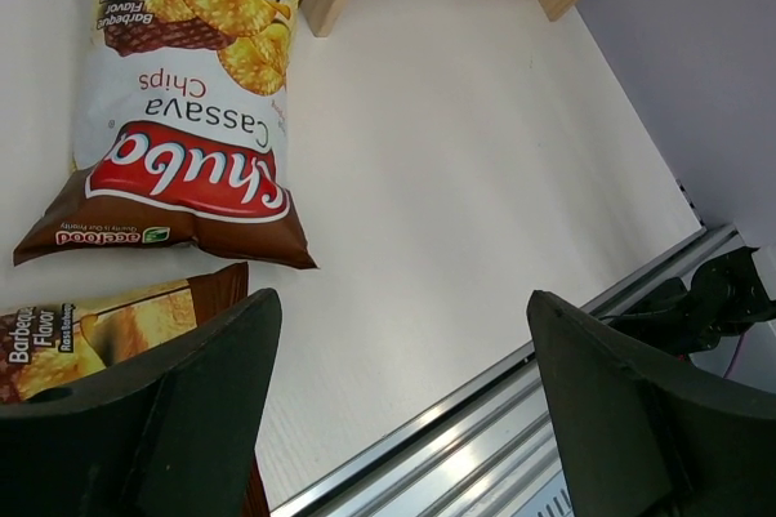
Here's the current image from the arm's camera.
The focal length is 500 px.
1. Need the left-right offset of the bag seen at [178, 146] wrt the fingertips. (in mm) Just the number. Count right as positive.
-147
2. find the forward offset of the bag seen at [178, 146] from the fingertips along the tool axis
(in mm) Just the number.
163
